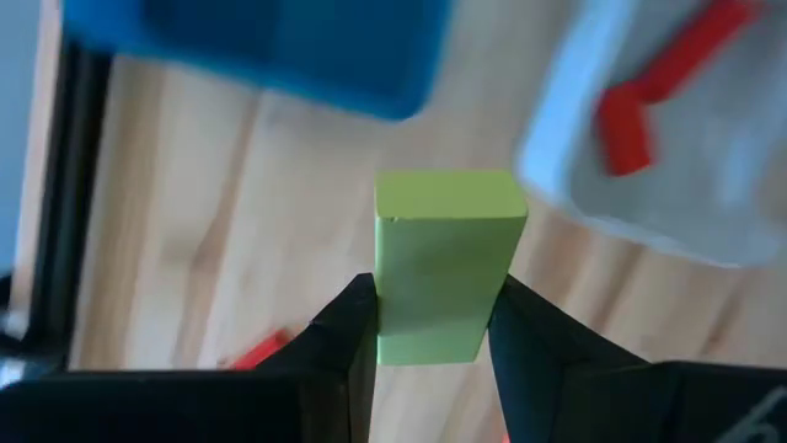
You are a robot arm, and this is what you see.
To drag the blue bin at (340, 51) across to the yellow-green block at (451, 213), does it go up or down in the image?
Down
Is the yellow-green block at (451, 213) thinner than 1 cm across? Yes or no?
No
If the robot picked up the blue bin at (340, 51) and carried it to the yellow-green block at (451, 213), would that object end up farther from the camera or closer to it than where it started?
Closer
